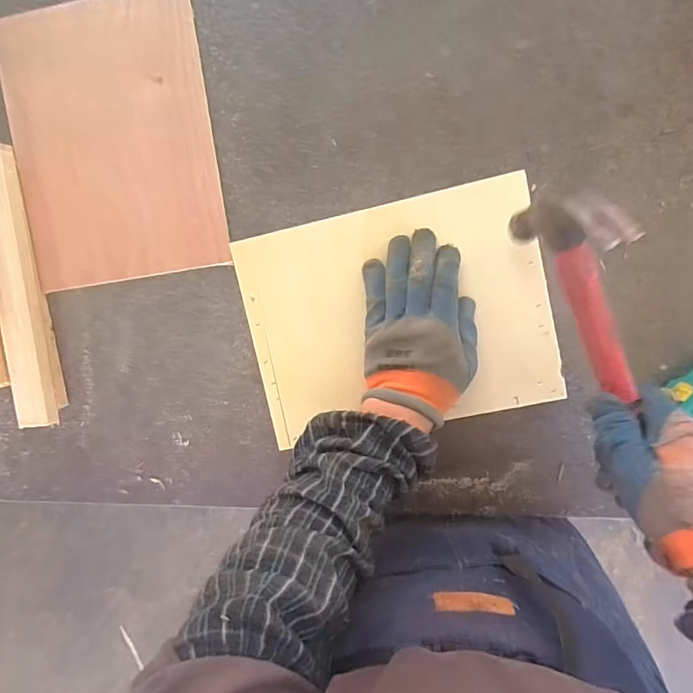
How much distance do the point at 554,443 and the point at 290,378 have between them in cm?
29.5

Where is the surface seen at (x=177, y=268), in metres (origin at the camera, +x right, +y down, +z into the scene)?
(-0.190, -0.088, 0.514)

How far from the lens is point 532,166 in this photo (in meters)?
0.48

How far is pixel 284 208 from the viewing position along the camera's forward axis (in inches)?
19.76

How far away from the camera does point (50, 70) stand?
1.651ft

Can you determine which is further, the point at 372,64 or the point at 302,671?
the point at 372,64

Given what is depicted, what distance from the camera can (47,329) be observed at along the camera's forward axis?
0.53 metres

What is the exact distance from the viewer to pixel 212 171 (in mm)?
502

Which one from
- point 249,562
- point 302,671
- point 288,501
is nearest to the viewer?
point 302,671

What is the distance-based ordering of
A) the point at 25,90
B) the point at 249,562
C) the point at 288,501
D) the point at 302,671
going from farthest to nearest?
1. the point at 25,90
2. the point at 288,501
3. the point at 249,562
4. the point at 302,671

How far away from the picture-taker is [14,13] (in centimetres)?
51.8

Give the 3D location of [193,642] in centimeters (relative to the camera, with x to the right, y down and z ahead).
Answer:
(-9.3, 18.0, 27.8)

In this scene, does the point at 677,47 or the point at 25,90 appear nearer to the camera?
the point at 677,47

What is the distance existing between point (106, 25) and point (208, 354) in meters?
0.37

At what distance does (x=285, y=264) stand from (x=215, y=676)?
0.35 m

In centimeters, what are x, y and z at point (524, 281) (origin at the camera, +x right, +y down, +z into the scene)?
(17.6, -6.5, 46.5)

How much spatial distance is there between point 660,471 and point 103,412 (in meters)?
0.56

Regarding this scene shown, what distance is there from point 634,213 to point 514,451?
274mm

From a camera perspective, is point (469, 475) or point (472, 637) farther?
point (469, 475)

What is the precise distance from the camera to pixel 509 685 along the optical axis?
0.26 metres

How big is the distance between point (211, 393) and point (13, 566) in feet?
4.52

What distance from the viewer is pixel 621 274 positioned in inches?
19.13

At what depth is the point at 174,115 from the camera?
1.625 feet
